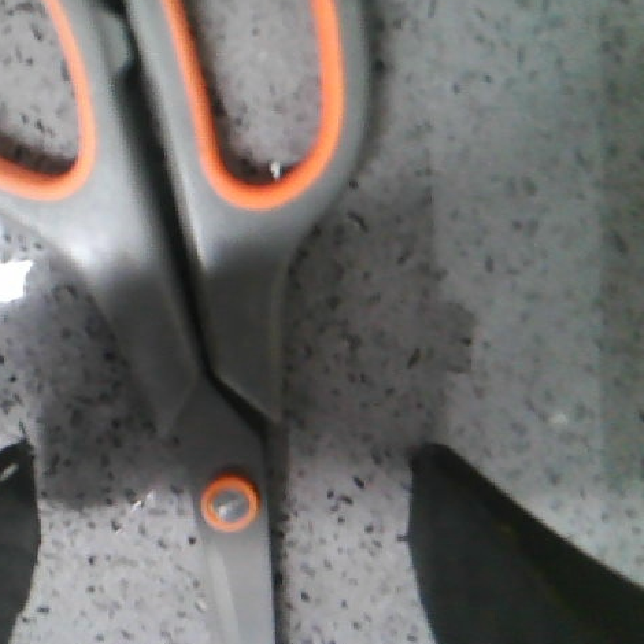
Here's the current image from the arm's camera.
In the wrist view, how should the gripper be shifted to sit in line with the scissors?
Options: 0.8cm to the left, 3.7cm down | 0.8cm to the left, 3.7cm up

0.8cm to the left, 3.7cm up

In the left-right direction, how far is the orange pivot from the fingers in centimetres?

0.1cm to the left

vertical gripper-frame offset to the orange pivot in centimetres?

0.5cm down

